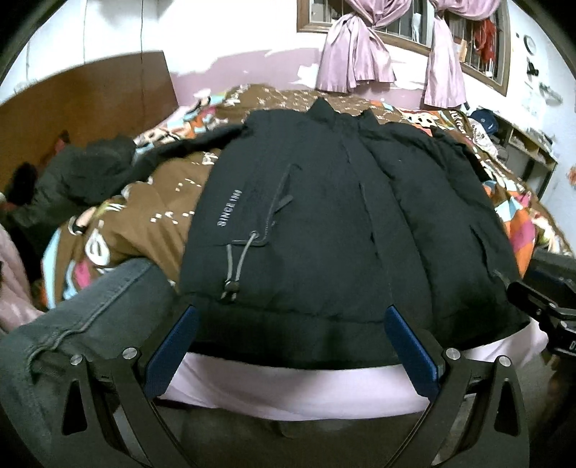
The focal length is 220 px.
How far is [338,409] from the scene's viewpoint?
20.2 centimetres

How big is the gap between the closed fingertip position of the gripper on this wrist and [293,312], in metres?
0.035

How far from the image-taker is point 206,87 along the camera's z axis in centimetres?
114.5

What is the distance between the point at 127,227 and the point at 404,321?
284mm

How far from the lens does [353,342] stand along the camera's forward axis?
0.553 feet

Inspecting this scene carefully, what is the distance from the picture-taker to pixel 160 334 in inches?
2.97

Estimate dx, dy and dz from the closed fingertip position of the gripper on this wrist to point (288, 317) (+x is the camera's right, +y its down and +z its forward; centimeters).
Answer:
(0.1, 2.0, 2.8)

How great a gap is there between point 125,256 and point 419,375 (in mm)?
296

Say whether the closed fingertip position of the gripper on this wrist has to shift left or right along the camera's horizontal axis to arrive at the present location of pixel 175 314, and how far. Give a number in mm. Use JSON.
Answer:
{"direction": "left", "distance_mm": 53}

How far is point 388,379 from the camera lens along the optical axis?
191 millimetres

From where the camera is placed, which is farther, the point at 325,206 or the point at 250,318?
the point at 325,206

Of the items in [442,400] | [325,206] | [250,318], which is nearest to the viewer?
[442,400]

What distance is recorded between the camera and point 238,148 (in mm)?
308

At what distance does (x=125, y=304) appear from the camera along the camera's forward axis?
0.576ft

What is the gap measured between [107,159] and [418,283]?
2.209ft

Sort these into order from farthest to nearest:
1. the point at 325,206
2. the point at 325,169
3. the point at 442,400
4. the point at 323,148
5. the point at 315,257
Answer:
the point at 323,148
the point at 325,169
the point at 325,206
the point at 315,257
the point at 442,400

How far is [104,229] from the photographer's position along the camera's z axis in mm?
208

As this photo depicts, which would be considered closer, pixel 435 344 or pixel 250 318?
pixel 435 344

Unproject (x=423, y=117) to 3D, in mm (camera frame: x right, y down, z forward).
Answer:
(803, -750, 975)

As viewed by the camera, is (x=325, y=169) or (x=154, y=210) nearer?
(x=154, y=210)

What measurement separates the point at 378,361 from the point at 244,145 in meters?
0.341

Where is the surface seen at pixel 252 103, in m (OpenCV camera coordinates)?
(-0.169, -0.655, 0.871)

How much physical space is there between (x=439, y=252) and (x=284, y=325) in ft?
0.699

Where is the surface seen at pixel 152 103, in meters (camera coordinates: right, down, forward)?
(-0.779, -0.804, 0.895)

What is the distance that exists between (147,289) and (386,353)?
0.249 metres

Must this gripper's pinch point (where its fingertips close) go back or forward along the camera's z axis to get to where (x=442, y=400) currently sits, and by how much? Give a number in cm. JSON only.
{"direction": "back", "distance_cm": 9.0}

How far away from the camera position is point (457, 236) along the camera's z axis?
0.811 feet
